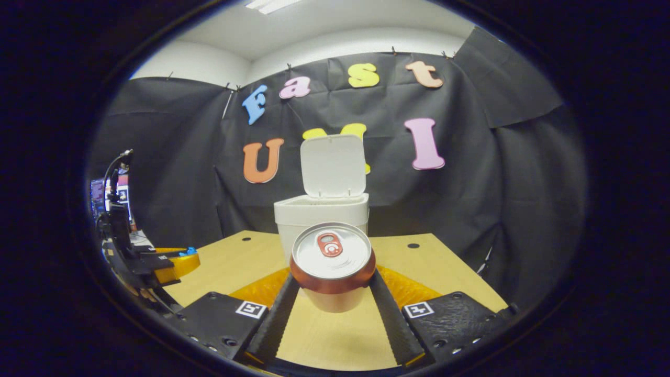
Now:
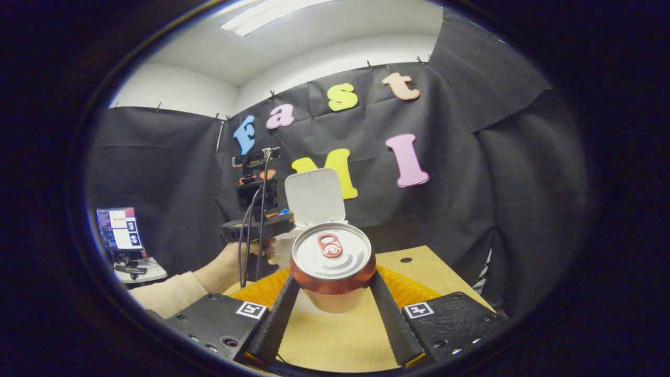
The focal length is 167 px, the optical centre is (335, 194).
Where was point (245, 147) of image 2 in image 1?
[253, 116]
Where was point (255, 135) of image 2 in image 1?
[266, 104]
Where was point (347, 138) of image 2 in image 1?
[364, 114]
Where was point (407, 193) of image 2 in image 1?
[420, 177]
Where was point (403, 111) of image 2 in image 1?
[424, 97]
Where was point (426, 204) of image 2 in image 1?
[438, 190]
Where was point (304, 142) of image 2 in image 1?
[319, 114]
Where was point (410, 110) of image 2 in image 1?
[431, 97]
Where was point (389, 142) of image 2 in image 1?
[408, 123]
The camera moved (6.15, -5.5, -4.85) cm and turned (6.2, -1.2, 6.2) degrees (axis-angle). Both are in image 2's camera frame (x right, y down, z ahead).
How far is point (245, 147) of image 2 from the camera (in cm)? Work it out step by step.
Match in image 1: (253, 116)
Lens distortion: too large to triangulate
Depth by eye ≈ 106.2 cm
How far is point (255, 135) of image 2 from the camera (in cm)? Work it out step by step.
Match in image 1: (266, 104)
Lens distortion: too large to triangulate
Depth by eye ≈ 105.9 cm
